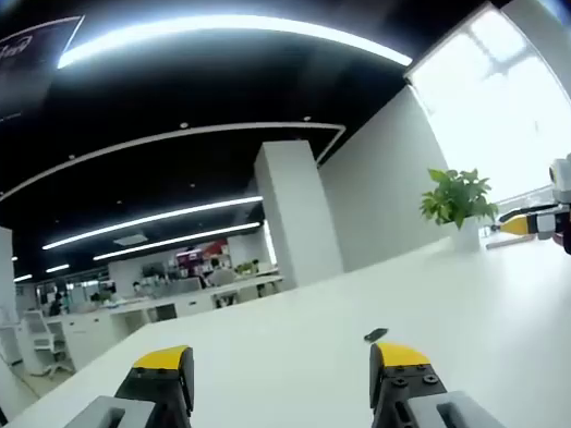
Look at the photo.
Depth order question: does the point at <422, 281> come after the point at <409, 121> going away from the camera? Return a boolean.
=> False
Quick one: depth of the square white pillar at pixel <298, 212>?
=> 297 centimetres
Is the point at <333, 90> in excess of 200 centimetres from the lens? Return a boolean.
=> True
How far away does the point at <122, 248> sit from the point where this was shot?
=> 424 centimetres
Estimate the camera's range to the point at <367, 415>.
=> 13 centimetres
